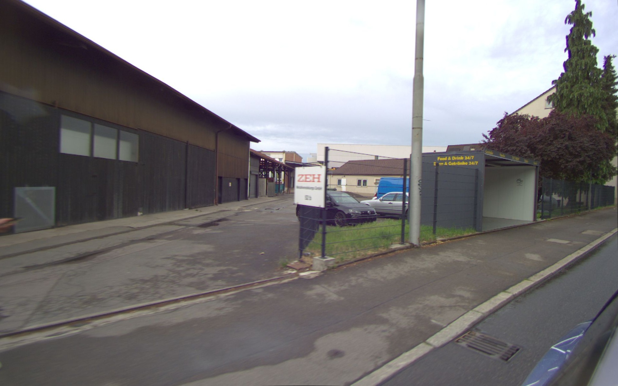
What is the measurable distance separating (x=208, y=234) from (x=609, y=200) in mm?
33654

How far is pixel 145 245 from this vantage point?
27.6 feet

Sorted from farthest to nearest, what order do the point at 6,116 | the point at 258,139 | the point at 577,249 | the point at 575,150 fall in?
1. the point at 258,139
2. the point at 575,150
3. the point at 6,116
4. the point at 577,249

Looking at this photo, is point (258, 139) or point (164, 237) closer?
point (164, 237)

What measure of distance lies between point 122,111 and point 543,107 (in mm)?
42567

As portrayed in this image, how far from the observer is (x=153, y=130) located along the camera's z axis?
15697 millimetres

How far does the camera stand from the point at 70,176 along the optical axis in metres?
10.9

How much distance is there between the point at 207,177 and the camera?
72.4ft

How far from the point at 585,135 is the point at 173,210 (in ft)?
75.3

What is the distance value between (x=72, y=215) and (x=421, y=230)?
1148cm

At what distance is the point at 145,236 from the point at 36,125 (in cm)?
447

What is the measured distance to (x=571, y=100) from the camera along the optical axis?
1071 inches

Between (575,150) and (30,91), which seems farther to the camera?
(575,150)

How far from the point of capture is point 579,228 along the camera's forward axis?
38.9 ft

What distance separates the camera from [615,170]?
2952 cm

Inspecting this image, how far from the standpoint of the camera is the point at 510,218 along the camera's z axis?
14.5m

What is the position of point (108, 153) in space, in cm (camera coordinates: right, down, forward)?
(-811, -143, 1320)

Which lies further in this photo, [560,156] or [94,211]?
[560,156]

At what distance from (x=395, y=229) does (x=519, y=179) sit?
29.1ft

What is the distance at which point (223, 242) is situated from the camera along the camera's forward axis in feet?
28.9

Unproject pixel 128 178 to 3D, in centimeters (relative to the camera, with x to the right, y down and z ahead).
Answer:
(-773, -48, 1398)

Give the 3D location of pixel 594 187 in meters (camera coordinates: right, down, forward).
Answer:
(19.76, -0.11, 21.79)

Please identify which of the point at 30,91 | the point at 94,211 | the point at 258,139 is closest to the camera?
the point at 30,91
